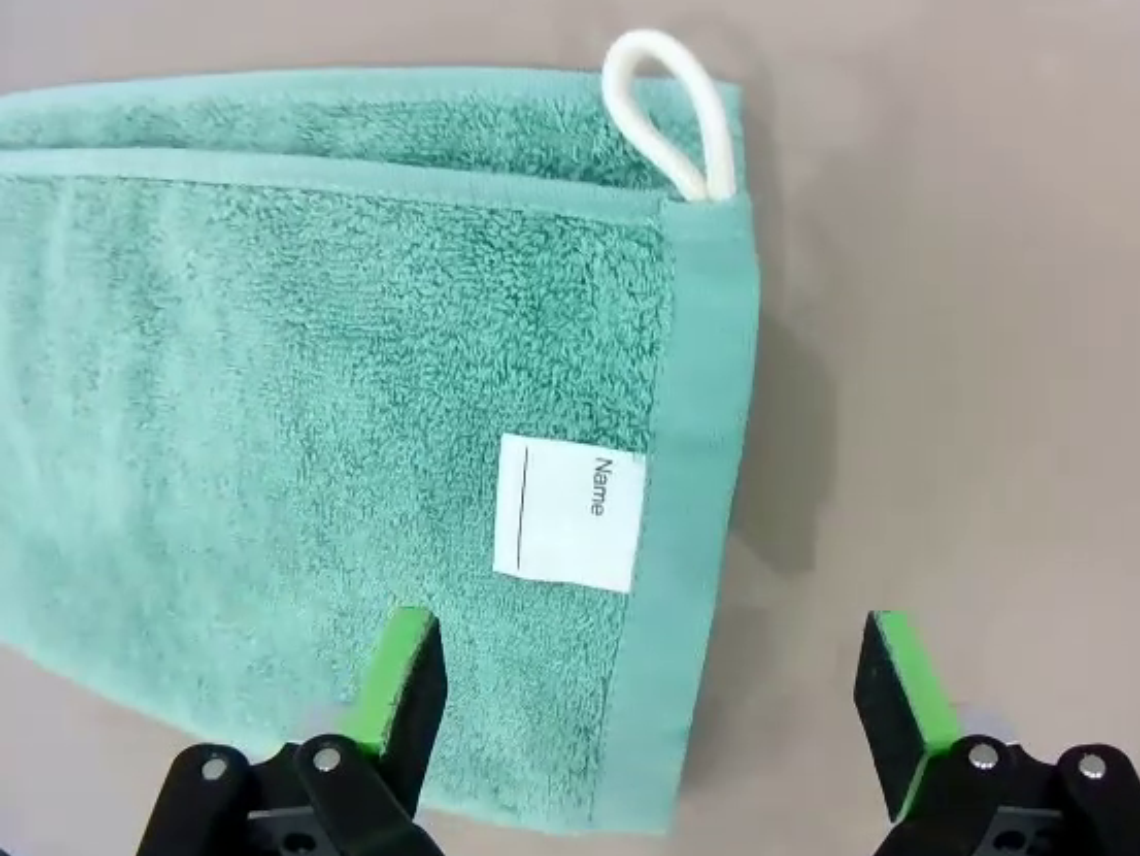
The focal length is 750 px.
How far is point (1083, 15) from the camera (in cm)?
13.3
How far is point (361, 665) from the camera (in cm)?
17.7
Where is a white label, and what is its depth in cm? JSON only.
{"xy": [572, 514], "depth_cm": 15.9}
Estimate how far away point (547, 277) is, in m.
0.152
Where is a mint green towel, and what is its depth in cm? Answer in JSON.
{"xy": [312, 403], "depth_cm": 16.0}
